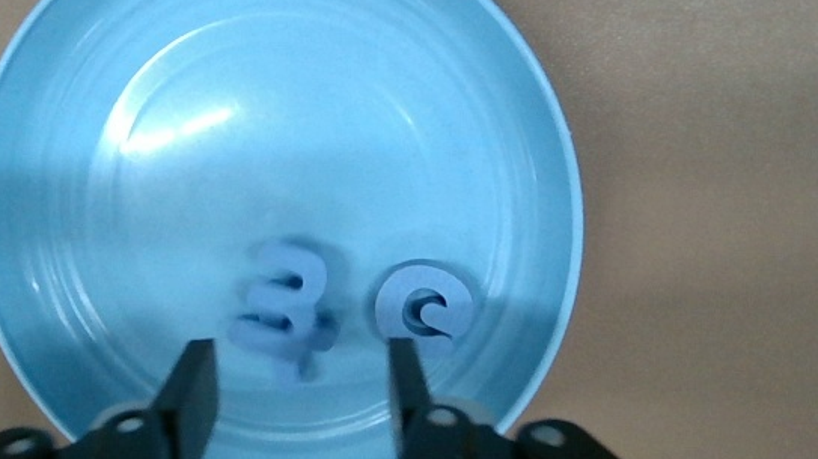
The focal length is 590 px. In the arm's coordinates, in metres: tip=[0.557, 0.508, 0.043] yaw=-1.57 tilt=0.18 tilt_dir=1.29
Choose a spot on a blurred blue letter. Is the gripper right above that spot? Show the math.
Blurred blue letter: pixel (283, 310)
Going straight down, the gripper lands at: (326, 319)
Error right in the picture ≈ -0.014 m
Error up in the picture ≈ 0.003 m
Picture right, in the arm's axes = (cos(yaw), sin(yaw)) = (cos(-1.57), sin(-1.57)) = (0.001, -1.000)
Picture up, in the arm's axes = (-sin(yaw), cos(yaw)) = (1.000, 0.001)
Move = error right * picture right + error up * picture up = -0.014 * (0.001, -1.000) + 0.003 * (1.000, 0.001) = (0.003, 0.014) m
Goal = tip + move = (0.557, 0.508) + (0.003, 0.014) = (0.560, 0.522) m
Length of the move = sqrt(0.003^2 + 0.014^2) = 0.014 m
Lined up (within 0.02 m)? 0.014 < 0.02, so yes
